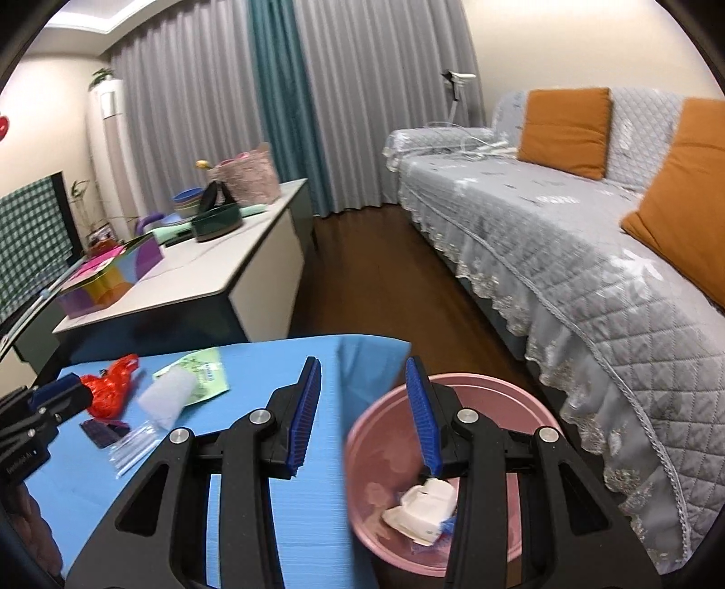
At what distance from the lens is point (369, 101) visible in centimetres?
171.4

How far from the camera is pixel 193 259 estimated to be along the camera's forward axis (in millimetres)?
500

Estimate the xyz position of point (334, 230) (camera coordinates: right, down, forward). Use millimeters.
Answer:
(-186, -451, 1821)

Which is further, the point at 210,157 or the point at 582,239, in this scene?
the point at 210,157

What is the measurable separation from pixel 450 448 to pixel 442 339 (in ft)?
2.512

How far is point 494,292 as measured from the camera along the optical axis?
63.1 cm

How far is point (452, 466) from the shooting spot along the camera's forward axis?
6.6 centimetres

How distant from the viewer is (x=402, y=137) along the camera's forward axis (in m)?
1.428

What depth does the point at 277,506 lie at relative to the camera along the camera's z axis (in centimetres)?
19.2

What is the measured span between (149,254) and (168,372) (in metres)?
0.396

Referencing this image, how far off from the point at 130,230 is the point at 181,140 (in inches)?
33.04

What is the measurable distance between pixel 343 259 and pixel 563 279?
1.121 m

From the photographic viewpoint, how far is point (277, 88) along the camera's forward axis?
155.8cm

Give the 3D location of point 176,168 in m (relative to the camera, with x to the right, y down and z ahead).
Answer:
(-1.551, -1.081, 1.757)

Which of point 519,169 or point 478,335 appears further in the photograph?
point 519,169

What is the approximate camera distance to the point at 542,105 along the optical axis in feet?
2.706

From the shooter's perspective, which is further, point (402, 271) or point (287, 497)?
point (402, 271)
